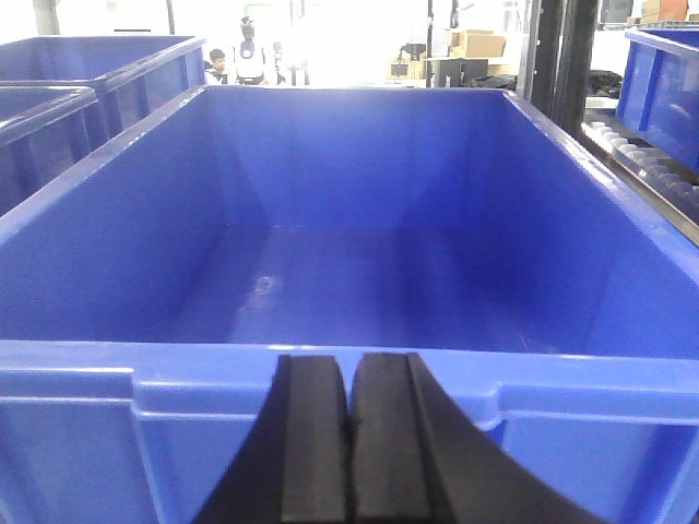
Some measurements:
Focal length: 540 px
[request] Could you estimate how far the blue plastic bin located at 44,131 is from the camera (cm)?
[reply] 52.4 cm
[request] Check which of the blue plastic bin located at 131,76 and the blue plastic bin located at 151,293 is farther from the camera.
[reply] The blue plastic bin located at 131,76
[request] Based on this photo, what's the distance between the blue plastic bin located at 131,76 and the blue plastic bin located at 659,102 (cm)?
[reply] 83.0 cm
